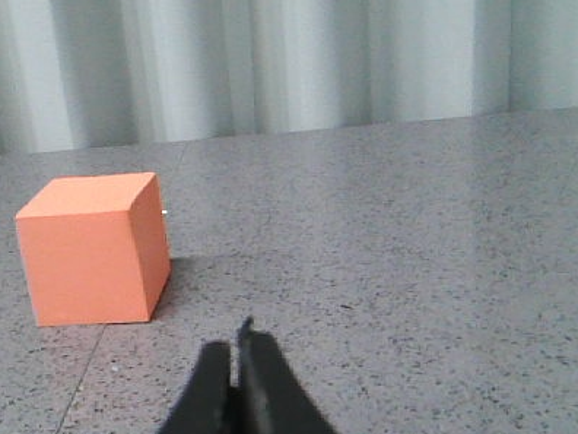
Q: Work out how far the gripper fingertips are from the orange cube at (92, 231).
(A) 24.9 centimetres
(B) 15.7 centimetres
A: (A) 24.9 centimetres
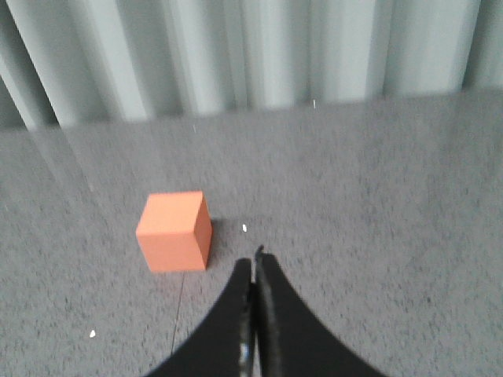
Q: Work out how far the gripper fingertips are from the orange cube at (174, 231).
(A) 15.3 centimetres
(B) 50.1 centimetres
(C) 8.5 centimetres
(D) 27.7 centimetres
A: (D) 27.7 centimetres
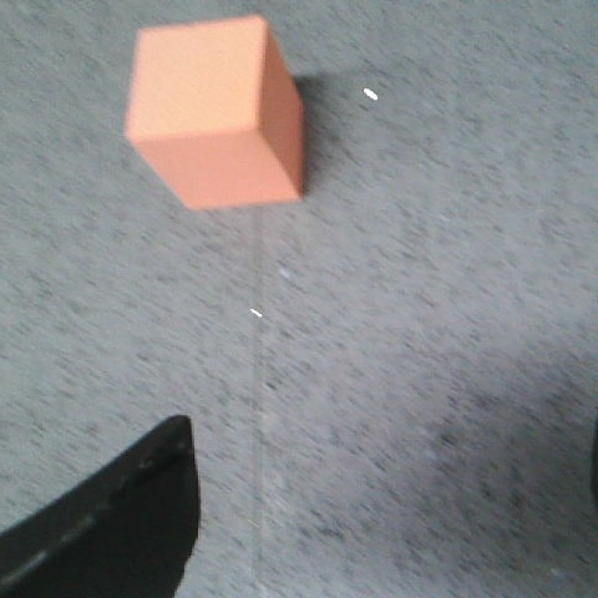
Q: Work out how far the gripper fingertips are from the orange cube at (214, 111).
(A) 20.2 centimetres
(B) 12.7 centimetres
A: (A) 20.2 centimetres
